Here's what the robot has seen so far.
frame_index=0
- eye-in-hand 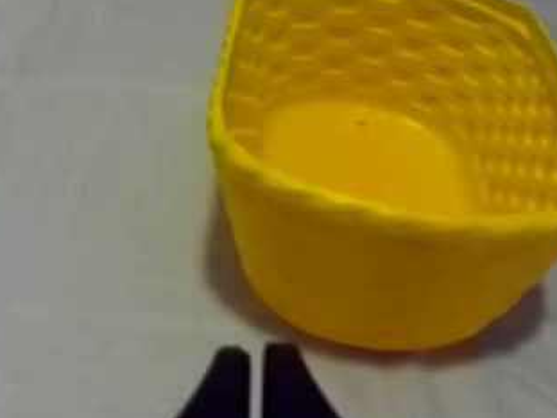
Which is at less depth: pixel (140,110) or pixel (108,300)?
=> Pixel (108,300)
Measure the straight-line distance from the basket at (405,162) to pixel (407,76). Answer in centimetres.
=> 5.9 cm
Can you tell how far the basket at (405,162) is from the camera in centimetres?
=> 42.6 cm
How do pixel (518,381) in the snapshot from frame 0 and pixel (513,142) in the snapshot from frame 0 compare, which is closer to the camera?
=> Pixel (518,381) in the snapshot from frame 0
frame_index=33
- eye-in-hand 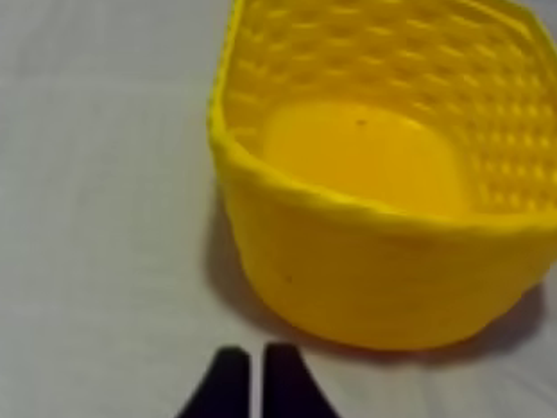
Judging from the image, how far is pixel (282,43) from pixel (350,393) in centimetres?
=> 21.5 cm
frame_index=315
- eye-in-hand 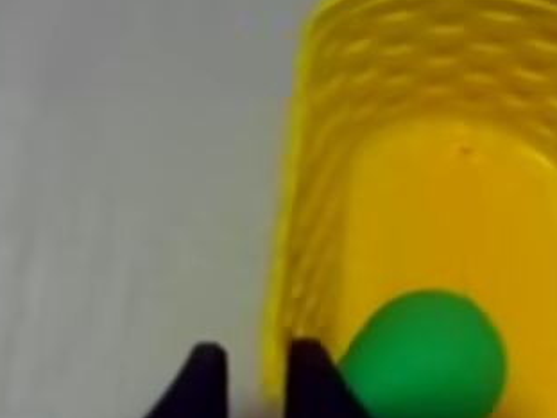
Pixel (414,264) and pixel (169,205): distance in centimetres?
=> 12.3 cm
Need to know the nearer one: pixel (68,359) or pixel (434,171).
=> Pixel (68,359)
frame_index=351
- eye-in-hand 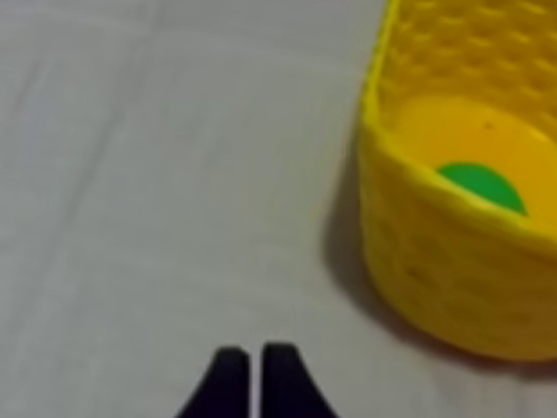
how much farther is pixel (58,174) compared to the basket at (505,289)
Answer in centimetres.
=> 8.3 cm
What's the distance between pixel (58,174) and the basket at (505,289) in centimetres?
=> 22.6 cm
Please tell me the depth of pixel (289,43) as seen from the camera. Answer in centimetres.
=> 45.3 cm
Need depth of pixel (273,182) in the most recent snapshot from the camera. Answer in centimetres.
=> 37.0 cm
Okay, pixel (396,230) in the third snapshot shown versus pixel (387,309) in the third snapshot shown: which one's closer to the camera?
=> Pixel (387,309) in the third snapshot shown
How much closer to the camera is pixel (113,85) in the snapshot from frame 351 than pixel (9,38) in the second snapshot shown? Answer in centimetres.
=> 6.1 cm
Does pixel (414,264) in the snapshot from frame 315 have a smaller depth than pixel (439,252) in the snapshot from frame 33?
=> No
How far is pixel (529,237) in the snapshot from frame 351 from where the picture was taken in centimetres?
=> 23.9 cm
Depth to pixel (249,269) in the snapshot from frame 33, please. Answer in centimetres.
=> 31.2 cm
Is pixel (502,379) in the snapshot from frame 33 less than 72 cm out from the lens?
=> Yes
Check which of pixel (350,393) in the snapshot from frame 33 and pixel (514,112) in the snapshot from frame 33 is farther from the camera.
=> Pixel (514,112) in the snapshot from frame 33
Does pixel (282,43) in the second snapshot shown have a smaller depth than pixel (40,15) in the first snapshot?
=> Yes
